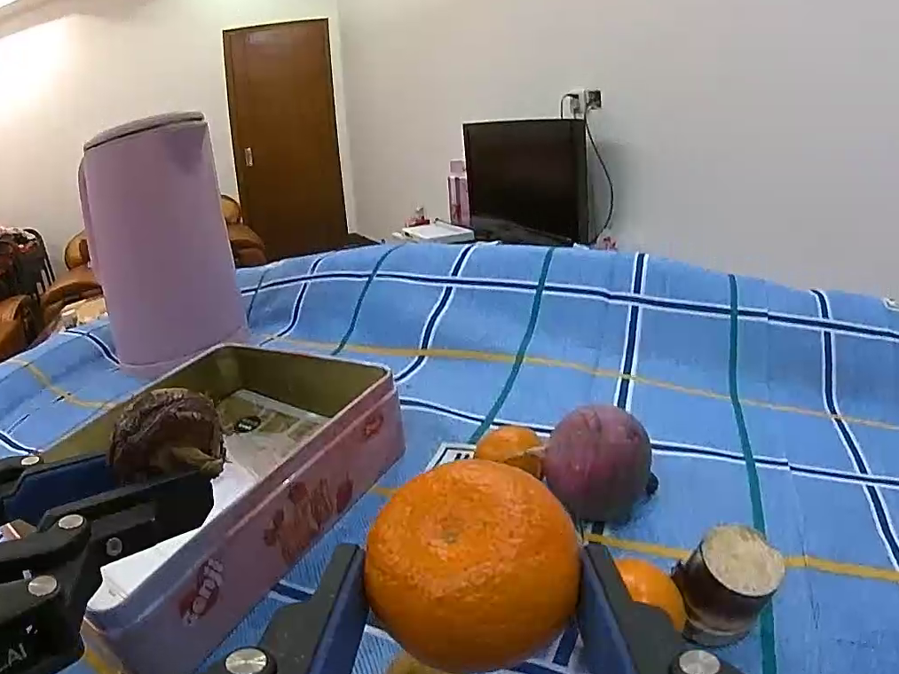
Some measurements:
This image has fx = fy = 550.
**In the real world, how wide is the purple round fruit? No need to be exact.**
I'd put it at 0.05m.

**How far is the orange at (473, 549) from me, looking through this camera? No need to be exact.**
It's 0.10m away.

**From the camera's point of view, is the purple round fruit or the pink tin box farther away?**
the purple round fruit

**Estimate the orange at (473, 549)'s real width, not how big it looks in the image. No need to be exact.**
I'd put it at 0.04m.

